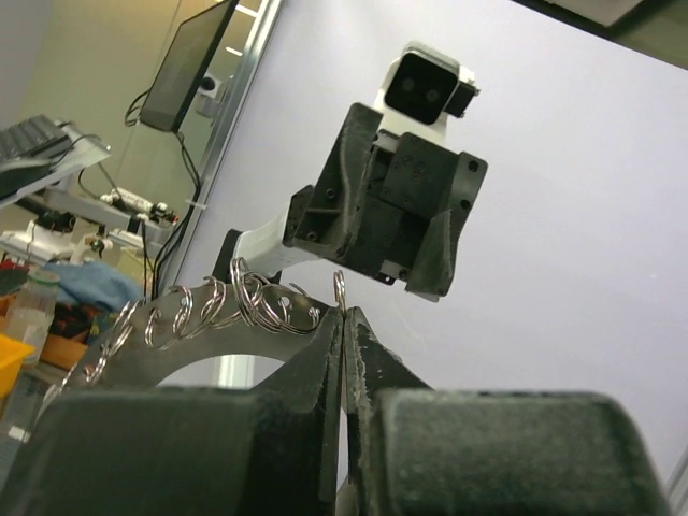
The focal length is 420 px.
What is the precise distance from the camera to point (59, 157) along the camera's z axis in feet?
1.92

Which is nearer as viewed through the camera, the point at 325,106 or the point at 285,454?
the point at 285,454

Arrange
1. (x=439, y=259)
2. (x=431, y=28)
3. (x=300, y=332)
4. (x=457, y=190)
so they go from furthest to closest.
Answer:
(x=431, y=28) > (x=457, y=190) > (x=439, y=259) > (x=300, y=332)

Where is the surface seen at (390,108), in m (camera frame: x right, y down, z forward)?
(0.030, -0.109, 0.297)

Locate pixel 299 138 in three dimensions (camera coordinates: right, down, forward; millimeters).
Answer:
(-86, -222, 749)

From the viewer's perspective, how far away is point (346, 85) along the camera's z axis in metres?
0.74

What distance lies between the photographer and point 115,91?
2298 mm

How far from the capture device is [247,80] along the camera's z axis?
0.73m

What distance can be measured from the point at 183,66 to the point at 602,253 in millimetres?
778

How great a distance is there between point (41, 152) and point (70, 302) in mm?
378

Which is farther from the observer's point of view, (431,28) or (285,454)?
(431,28)

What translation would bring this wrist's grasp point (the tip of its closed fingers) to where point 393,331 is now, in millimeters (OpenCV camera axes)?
(86, 108, 628)

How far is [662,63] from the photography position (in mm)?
714

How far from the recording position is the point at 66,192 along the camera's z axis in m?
0.70

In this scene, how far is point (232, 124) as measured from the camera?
74.1 centimetres

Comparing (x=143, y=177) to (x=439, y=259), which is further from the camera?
(x=143, y=177)

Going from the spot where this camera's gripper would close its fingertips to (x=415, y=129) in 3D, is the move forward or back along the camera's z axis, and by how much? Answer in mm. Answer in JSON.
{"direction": "forward", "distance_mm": 148}

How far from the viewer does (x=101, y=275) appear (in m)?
0.97

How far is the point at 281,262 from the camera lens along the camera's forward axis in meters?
0.52

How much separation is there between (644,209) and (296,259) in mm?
639

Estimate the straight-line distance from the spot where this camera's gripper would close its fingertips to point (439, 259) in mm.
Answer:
90

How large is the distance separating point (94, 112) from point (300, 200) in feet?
8.07

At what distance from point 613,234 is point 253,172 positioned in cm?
65.4

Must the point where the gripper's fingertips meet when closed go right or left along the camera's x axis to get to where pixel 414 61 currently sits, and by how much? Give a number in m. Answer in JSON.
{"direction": "right", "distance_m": 0.044}

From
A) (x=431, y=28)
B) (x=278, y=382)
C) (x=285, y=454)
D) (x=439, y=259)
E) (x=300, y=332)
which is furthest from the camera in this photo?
(x=431, y=28)

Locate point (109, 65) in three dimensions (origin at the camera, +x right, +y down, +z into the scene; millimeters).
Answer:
(-1309, -1085, 2280)

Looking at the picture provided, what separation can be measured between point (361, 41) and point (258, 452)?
806 millimetres
